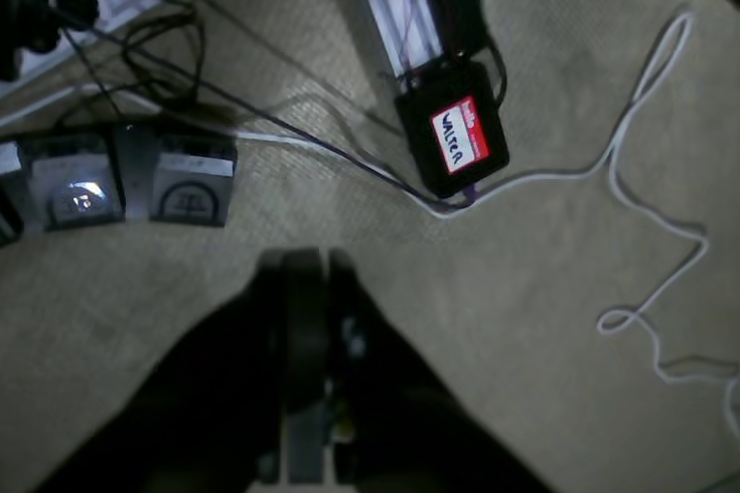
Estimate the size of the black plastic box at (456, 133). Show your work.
True size ≈ 13.5 cm
Endpoints: (434, 70), (474, 182)
Size in the image = √((474 - 434)² + (182 - 70)²) = 119 px
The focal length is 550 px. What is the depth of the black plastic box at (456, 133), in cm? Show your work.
Distance from the camera = focal length × true size / size in the image = 550 × 13.5 / 119 = 62.4 cm
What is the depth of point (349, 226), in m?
0.754
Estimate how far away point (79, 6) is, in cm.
47.4
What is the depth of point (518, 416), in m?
1.029
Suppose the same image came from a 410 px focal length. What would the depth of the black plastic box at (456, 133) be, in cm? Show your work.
Distance from the camera = focal length × true size / size in the image = 410 × 13.5 / 119 = 46.5 cm
